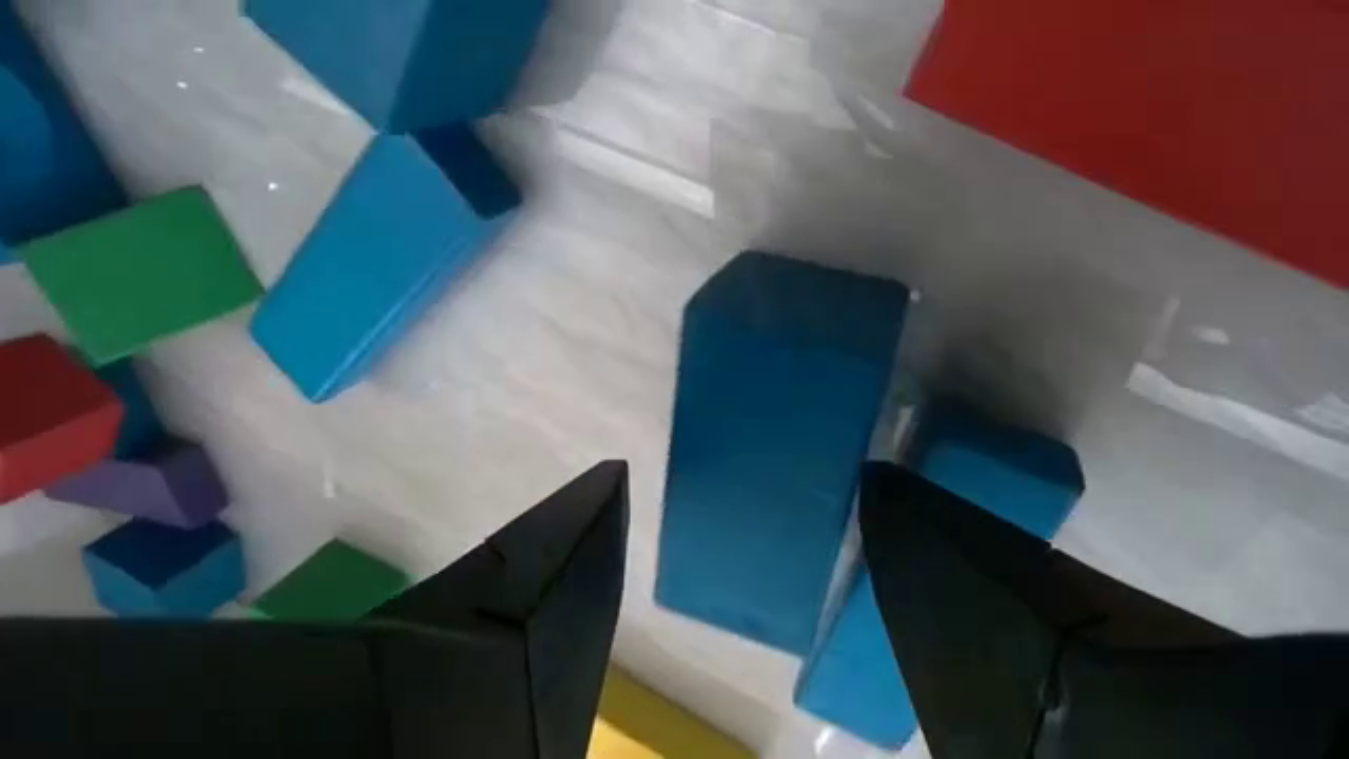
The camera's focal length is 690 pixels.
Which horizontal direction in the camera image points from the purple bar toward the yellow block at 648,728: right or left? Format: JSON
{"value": "right"}
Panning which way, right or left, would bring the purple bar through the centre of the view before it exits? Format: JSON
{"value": "left"}
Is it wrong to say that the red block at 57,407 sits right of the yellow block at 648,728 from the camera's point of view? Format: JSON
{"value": "yes"}
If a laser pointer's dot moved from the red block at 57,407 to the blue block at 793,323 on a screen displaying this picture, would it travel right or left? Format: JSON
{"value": "right"}
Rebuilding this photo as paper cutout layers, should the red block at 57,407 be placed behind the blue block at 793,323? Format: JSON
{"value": "yes"}
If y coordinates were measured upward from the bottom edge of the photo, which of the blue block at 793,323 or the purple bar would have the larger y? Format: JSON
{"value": "the blue block"}
